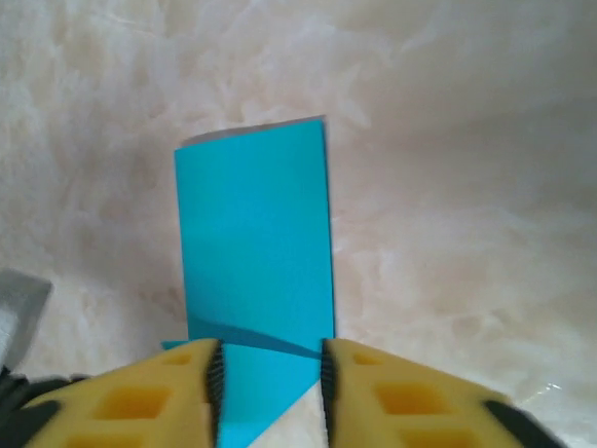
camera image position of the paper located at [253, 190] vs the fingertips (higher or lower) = Higher.
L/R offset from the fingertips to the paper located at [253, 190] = 0.8 cm to the left.
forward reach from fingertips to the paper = 11.1 cm.
